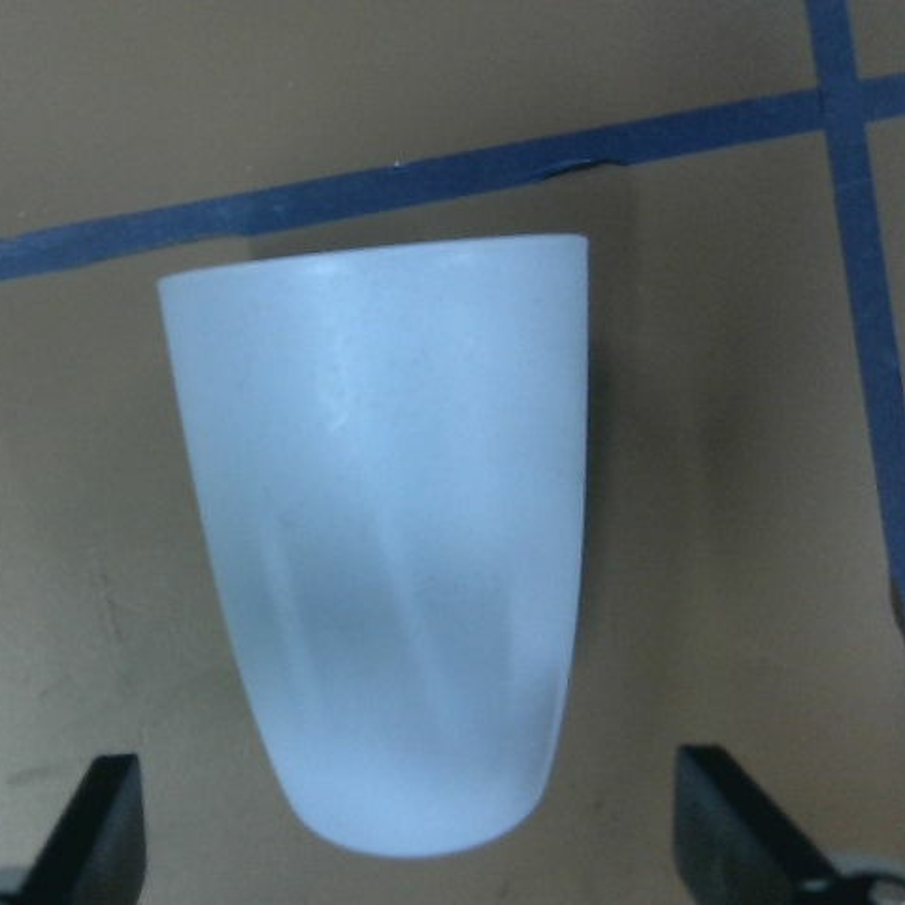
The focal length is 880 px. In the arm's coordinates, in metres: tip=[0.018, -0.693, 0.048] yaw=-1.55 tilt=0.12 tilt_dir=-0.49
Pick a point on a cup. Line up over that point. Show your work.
Cup: at (381, 400)
Where the gripper would land: (402, 770)
Error right in the image ≈ -0.006 m
Error up in the image ≈ 0.066 m
Image right, in the arm's axes = (cos(yaw), sin(yaw)) = (cos(-1.55), sin(-1.55)) = (0.021, -1.000)
Image up, in the arm's axes = (-sin(yaw), cos(yaw)) = (1.000, 0.021)
Move = error right · image right + error up · image up = -0.006 · (0.021, -1.000) + 0.066 · (1.000, 0.021) = (0.066, 0.007) m
Target = tip + move = (0.018, -0.693) + (0.066, 0.007) = (0.084, -0.686) m
Distance to move = √(0.066² + 0.007²) = 0.066 m
Lined up already (within 0.02 m)? 0.066 ≥ 0.02, so no
